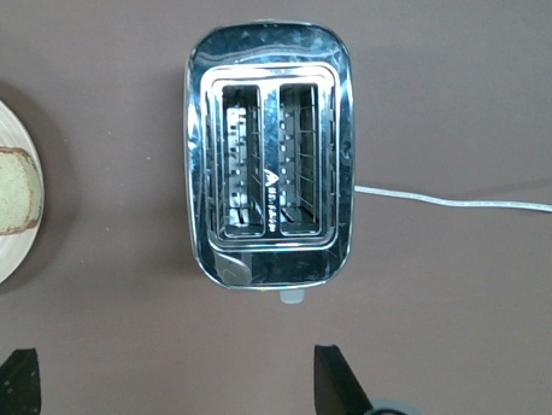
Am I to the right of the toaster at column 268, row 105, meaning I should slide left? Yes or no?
no
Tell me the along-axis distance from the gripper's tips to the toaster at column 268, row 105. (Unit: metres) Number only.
0.280
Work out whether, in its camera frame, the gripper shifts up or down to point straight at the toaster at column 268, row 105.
up
